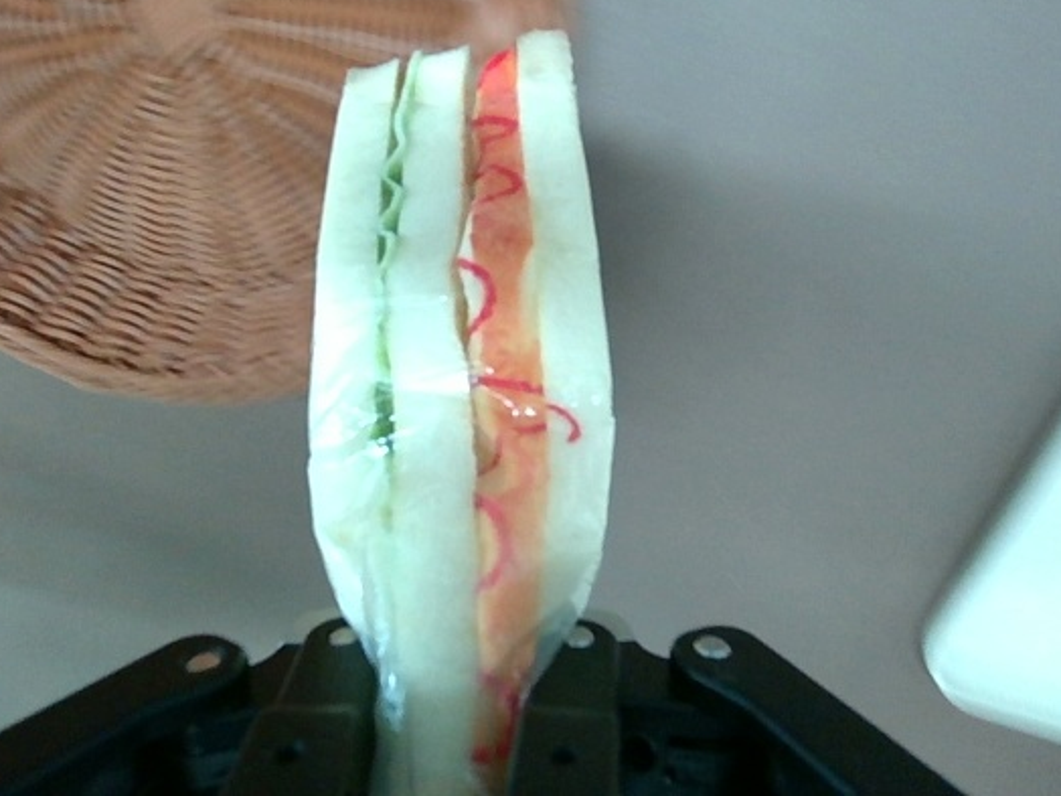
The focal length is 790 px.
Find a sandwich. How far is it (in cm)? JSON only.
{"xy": [462, 432], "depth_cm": 12.2}
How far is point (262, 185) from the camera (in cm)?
32.6
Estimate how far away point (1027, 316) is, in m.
0.324
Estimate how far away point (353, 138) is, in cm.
16.2
